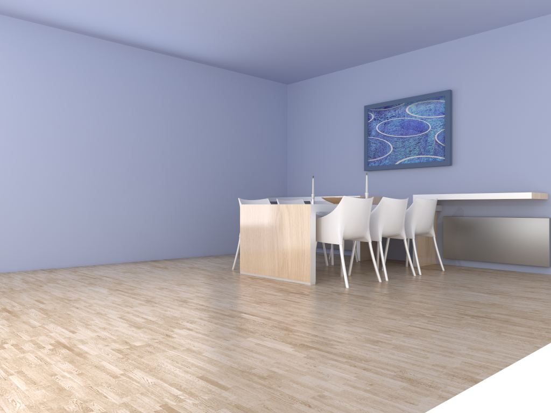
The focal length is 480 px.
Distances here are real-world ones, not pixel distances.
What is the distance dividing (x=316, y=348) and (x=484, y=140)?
4.07m

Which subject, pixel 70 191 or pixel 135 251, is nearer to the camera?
pixel 70 191

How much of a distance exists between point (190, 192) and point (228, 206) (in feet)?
2.22

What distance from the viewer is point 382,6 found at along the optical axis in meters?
4.77

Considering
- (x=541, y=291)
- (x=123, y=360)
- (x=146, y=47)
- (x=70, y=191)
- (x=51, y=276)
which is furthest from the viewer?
(x=146, y=47)

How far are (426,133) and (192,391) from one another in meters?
4.92

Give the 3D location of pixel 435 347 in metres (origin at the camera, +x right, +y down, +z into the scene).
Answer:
(0.79, 0.70, 2.36)

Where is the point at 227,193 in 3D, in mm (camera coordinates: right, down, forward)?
(-704, -193, 6978)

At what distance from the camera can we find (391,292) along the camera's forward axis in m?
3.86

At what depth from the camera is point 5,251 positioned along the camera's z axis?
16.5 ft

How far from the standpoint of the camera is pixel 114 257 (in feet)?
19.1

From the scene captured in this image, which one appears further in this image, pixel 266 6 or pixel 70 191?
pixel 70 191

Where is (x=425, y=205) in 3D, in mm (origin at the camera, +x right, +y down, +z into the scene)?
(1582, -8, 5019)

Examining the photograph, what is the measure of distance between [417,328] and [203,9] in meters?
3.77

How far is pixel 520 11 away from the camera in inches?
192

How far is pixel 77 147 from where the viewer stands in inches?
217

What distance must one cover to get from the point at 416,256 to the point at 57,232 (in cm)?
394

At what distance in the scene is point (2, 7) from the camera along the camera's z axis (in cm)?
480

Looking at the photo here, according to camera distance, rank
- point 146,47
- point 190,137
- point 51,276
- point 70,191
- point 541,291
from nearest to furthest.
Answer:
1. point 541,291
2. point 51,276
3. point 70,191
4. point 146,47
5. point 190,137

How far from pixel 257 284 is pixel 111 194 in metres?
2.54

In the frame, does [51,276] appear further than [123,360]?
Yes

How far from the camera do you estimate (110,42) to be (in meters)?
5.78

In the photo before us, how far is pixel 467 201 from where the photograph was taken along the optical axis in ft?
18.3
